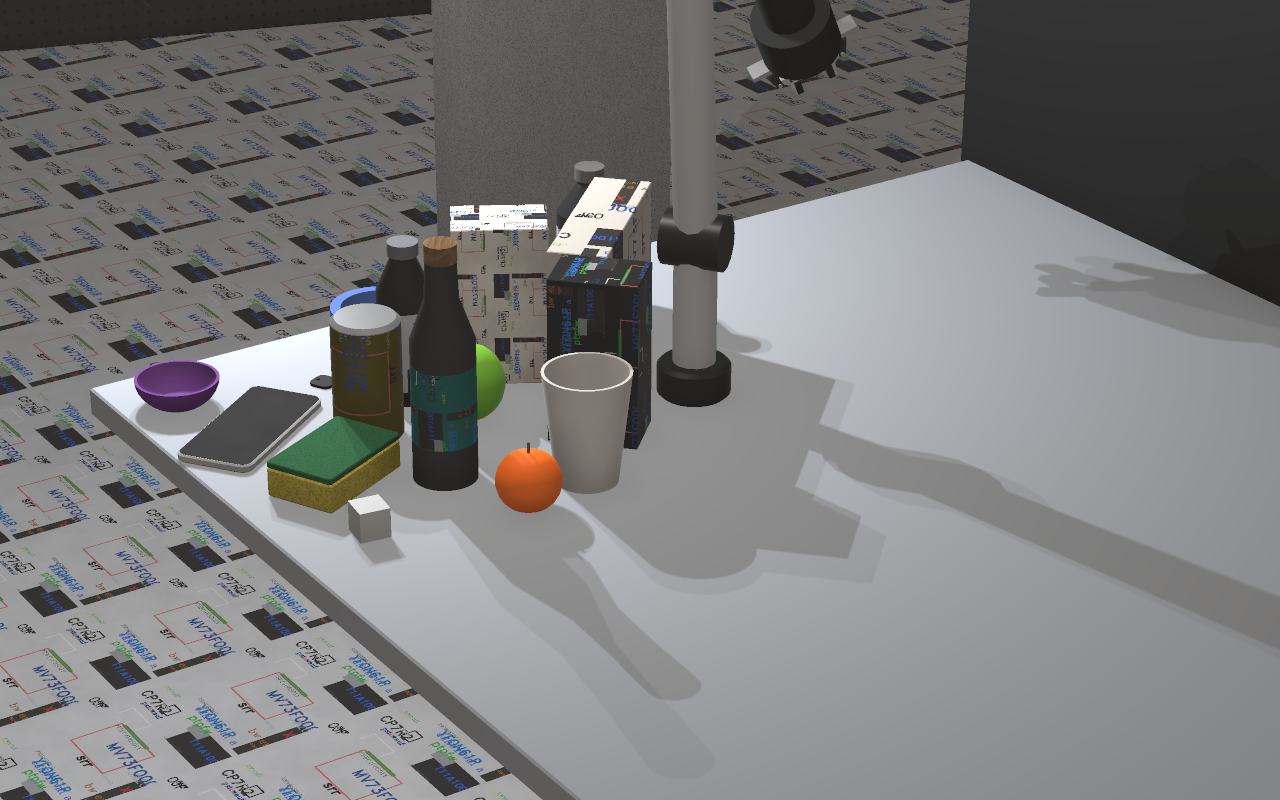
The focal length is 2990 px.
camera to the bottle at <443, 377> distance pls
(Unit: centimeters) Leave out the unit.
266
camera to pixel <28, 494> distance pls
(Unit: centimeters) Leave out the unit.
437
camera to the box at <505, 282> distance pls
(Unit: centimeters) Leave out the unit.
286
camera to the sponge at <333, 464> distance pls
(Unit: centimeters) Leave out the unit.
268
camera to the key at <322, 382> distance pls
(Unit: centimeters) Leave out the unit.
290
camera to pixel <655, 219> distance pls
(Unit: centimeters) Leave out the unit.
438
